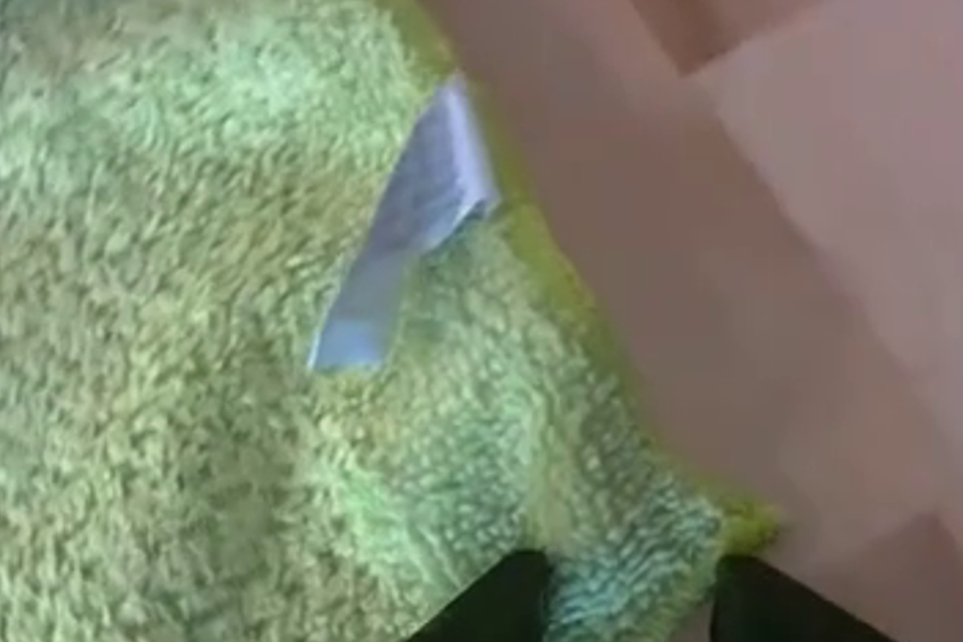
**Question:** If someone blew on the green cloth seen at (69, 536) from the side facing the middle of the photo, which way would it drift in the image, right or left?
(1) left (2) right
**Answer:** 1

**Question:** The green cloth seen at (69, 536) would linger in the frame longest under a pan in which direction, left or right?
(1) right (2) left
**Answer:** 2

